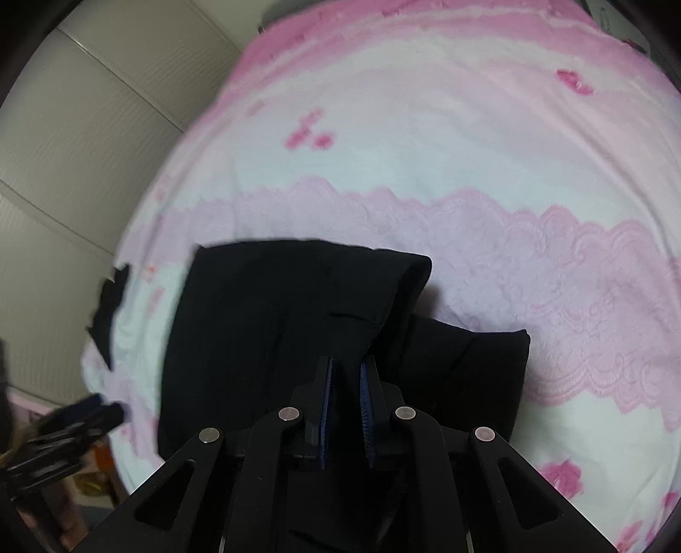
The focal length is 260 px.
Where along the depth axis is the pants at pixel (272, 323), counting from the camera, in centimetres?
Maybe 18.7 cm.
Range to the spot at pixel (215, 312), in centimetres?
I'd say 23.2 cm.
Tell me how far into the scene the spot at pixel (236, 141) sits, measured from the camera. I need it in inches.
The spot at pixel (236, 141) sits about 15.5 in away.
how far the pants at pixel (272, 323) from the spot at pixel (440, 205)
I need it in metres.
I'd say 0.154 m.
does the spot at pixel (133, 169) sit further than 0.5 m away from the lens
yes
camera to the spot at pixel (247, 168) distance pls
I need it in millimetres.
About 334 mm from the camera.
